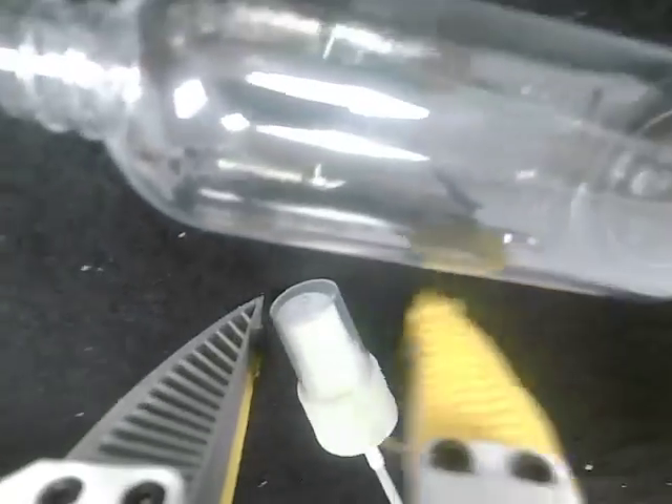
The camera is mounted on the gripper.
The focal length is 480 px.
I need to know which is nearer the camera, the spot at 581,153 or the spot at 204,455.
spot at 204,455

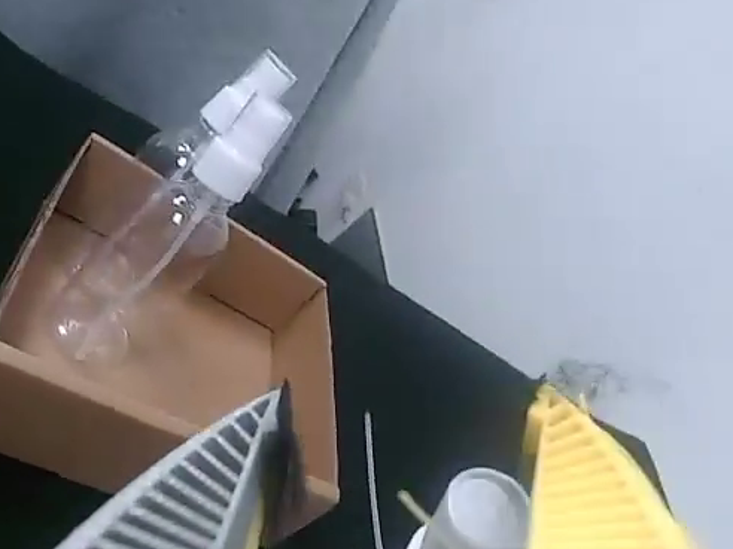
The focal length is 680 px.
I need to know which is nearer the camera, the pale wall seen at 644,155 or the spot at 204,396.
spot at 204,396

